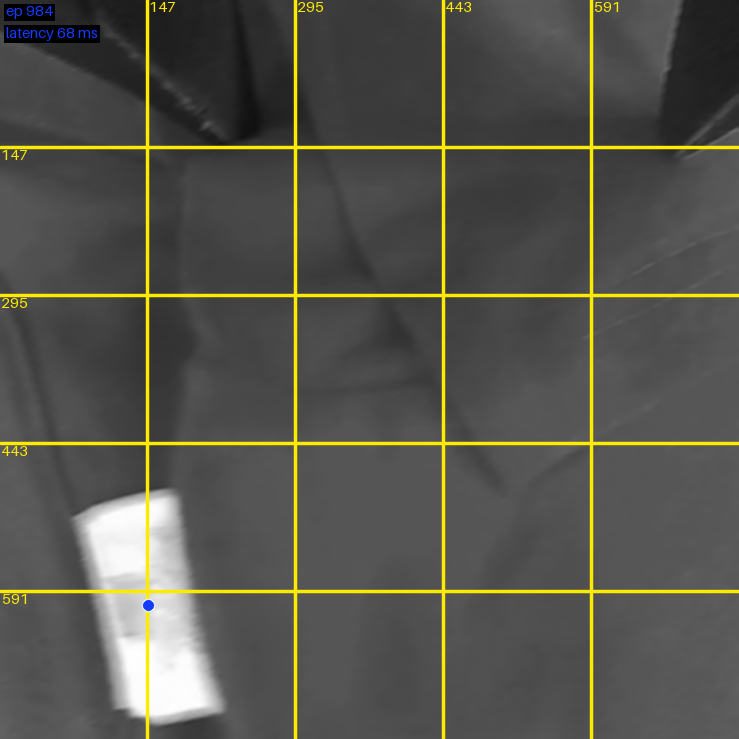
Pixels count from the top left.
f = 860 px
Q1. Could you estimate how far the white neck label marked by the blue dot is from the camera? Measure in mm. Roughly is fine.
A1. 113 millimeters

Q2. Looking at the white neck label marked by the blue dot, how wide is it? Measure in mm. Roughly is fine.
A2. 12 millimeters

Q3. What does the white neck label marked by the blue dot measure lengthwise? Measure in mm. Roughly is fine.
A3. 29 millimeters

